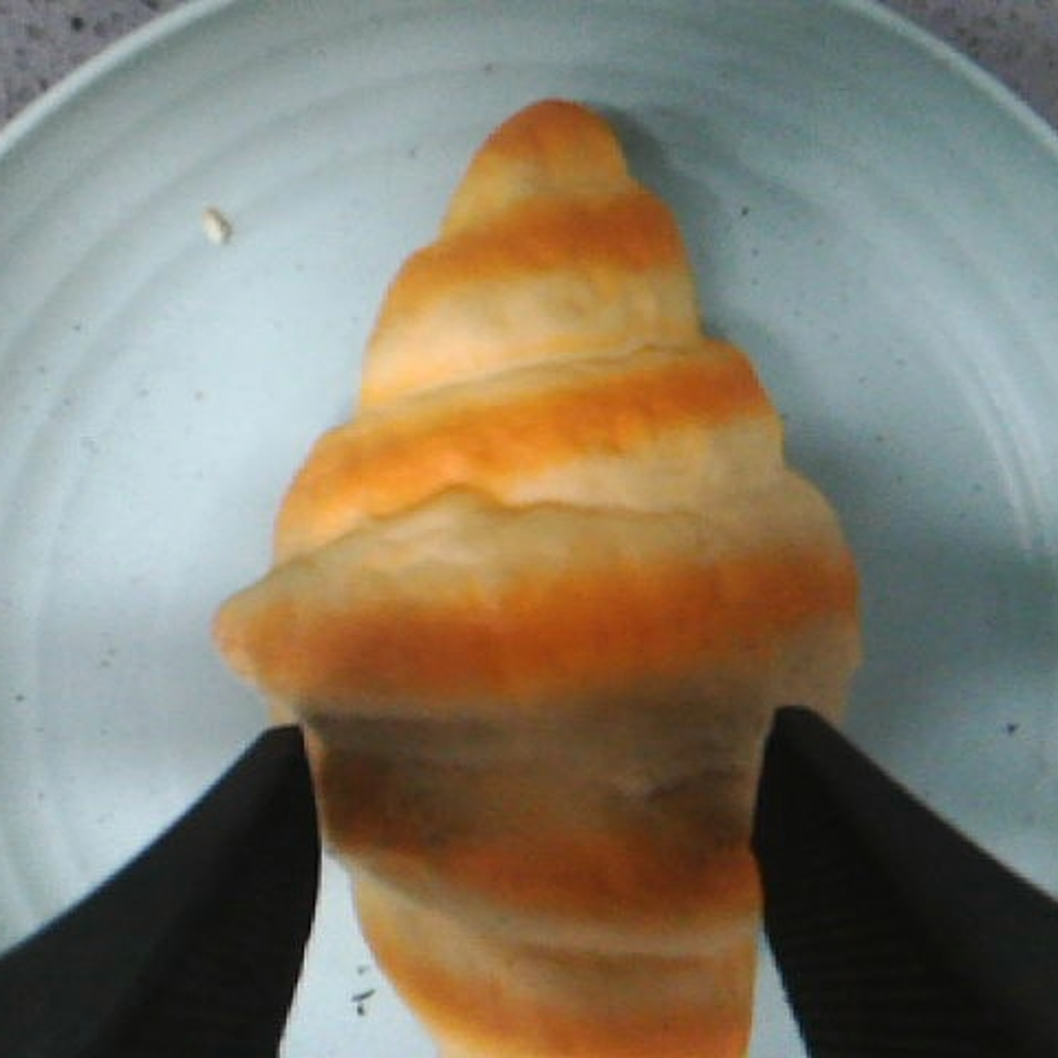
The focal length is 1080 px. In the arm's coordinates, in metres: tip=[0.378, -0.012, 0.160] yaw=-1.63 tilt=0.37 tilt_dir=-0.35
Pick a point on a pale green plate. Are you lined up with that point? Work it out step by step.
Pale green plate: at (84, 395)
Going straight down, the gripper lands at: (546, 785)
Offset right in the picture ~ -0.061 m
Offset up in the picture ~ 0.049 m
Picture right, in the arm's axes = (cos(yaw), sin(yaw)) = (cos(-1.63), sin(-1.63)) = (-0.059, -0.998)
Picture up, in the arm's axes = (-sin(yaw), cos(yaw)) = (0.998, -0.059)
Move = offset right * picture right + offset up * picture up = -0.061 * (-0.059, -0.998) + 0.049 * (0.998, -0.059) = (0.053, 0.058) m
New position = tip + move = (0.378, -0.012) + (0.053, 0.058) = (0.431, 0.046) m
Length of the move = sqrt(0.053**2 + 0.058**2) = 0.079 m
Lined up (within 0.02 m)? 0.079 >= 0.02, so no
